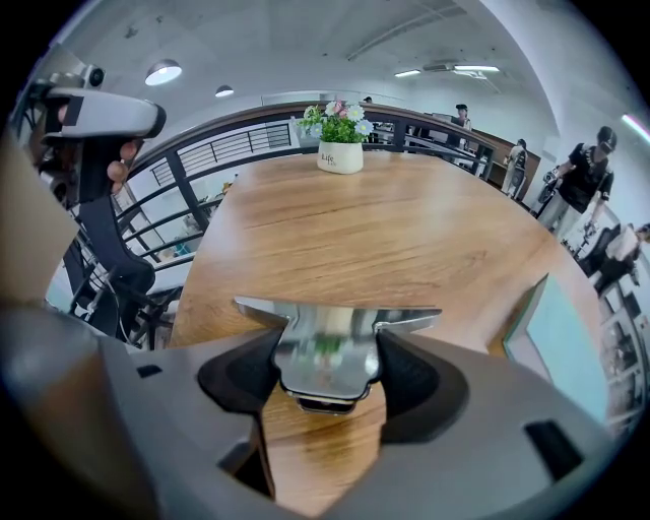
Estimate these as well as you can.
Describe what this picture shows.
A fisheye view over a gripper shows a wooden table with a white pot of flowers and a light teal object on it, with railings and several people in the bright room beyond.
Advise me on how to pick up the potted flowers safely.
Grip the white pot by its sides and keep it level, taking care not to crush the flowers.
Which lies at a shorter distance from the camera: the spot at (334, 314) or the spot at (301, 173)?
I'd say the spot at (334, 314).
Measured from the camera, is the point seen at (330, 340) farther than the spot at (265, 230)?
no
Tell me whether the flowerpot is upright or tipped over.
The flowerpot is standing upright.
